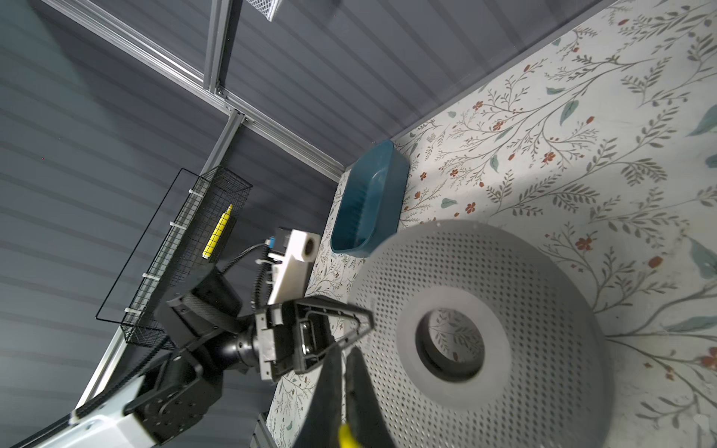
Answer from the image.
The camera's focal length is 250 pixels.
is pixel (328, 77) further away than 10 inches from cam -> yes
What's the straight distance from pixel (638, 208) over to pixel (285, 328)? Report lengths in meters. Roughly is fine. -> It comes to 0.34 meters.
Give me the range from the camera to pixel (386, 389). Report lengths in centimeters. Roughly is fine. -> About 22 centimeters from the camera.
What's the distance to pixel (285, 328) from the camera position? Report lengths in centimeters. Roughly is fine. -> I'd say 24 centimeters.
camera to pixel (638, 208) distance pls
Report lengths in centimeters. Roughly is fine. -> Its depth is about 23 centimeters.
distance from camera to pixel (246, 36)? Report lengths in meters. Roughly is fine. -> The camera is 0.56 meters from pixel (246, 36).
